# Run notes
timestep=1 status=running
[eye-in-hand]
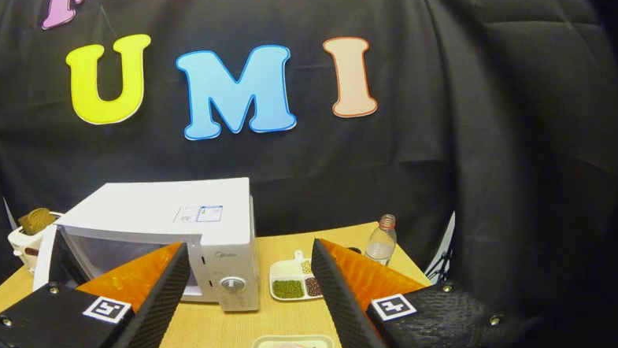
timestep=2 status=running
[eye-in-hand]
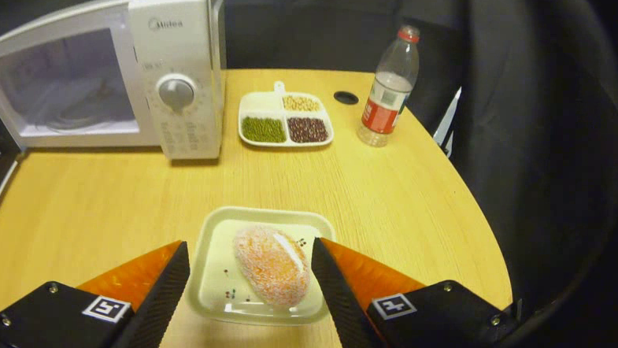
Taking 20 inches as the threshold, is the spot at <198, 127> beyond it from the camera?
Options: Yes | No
No
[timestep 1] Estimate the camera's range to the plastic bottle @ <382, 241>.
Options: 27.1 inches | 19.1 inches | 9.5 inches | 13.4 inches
19.1 inches
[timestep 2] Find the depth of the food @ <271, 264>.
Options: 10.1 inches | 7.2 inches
10.1 inches
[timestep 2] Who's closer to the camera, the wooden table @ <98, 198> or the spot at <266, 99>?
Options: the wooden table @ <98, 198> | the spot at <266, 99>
the wooden table @ <98, 198>
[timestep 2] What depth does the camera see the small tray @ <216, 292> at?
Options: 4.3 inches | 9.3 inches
9.3 inches
